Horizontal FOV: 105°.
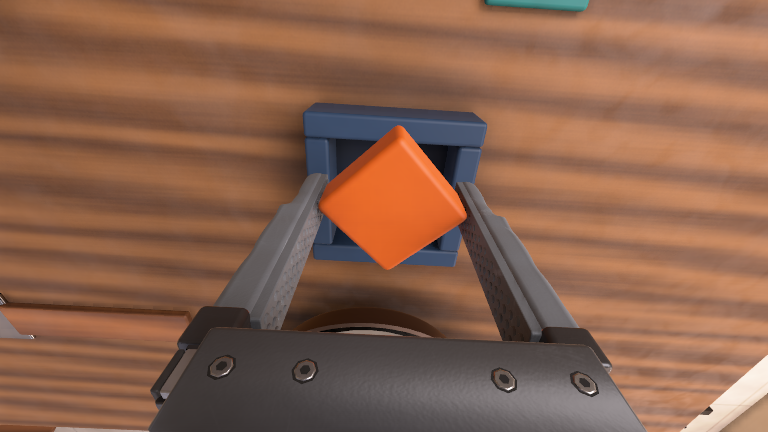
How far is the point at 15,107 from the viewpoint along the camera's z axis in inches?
9.50

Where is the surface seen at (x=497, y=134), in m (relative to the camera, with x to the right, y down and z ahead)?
(0.095, -0.068, 0.248)

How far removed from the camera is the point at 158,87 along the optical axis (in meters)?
0.232

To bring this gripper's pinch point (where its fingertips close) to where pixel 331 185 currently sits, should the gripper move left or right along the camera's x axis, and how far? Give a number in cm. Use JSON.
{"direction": "left", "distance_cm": 2.9}

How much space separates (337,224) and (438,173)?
0.053 m

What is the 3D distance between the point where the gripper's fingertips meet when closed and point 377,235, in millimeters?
38

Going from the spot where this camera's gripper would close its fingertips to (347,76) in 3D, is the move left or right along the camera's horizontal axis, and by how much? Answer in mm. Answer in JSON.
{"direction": "left", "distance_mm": 32}

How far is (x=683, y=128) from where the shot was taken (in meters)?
0.244

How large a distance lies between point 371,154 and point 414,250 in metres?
0.050

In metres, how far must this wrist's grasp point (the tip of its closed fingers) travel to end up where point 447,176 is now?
0.092

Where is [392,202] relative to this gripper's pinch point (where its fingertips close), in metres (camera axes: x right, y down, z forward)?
(0.000, 0.008, -0.038)

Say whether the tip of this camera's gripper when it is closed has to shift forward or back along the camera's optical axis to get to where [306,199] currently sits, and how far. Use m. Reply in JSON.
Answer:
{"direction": "back", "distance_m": 0.034}

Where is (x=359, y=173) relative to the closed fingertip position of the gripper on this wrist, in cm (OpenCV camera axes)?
(-1.4, -0.4, -4.4)

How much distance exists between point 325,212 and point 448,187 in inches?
2.27

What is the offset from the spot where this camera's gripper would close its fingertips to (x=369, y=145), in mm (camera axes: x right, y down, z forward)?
(-16, -45, 80)

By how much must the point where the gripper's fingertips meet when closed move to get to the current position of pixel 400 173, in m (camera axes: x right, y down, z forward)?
(0.003, -0.004, -0.045)

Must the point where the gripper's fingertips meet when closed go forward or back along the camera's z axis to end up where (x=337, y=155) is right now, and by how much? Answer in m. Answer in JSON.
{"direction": "forward", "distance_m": 0.085}

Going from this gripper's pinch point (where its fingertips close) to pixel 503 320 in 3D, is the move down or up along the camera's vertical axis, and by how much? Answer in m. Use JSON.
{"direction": "down", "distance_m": 0.047}

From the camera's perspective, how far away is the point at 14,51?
22.1cm

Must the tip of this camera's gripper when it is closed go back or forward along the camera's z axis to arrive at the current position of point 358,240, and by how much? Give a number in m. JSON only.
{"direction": "back", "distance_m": 0.028}
